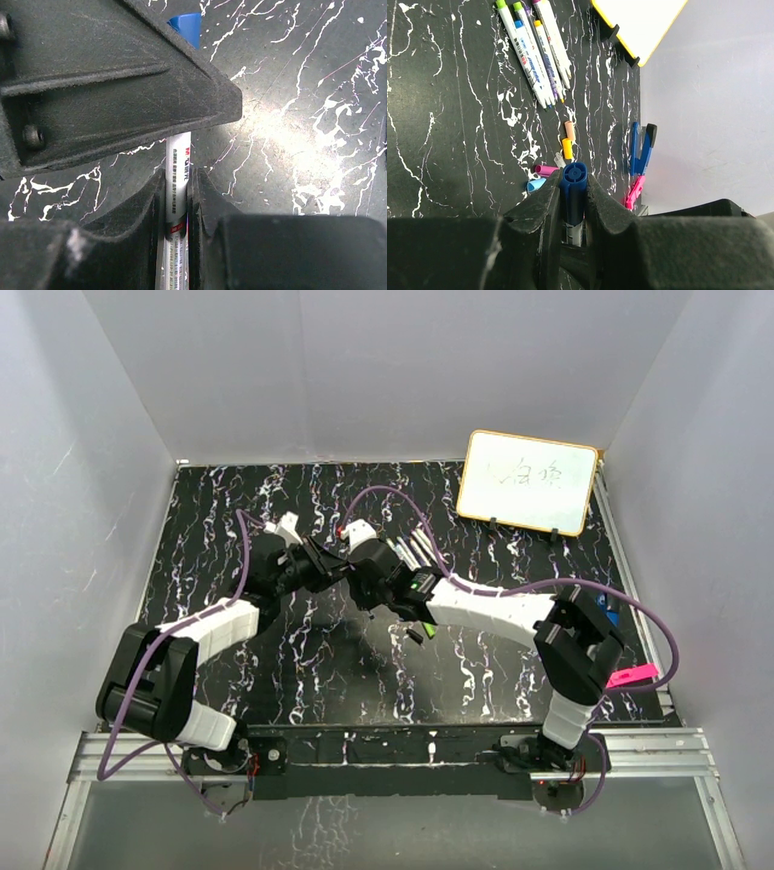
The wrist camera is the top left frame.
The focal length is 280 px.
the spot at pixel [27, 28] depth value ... 8 cm
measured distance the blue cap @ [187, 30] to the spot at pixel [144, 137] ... 4 cm
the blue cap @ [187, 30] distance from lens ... 10 cm
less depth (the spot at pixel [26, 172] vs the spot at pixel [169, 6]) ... The spot at pixel [26, 172]
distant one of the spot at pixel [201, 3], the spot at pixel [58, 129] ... The spot at pixel [201, 3]
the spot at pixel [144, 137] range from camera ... 10 cm
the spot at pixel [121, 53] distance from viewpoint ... 9 cm
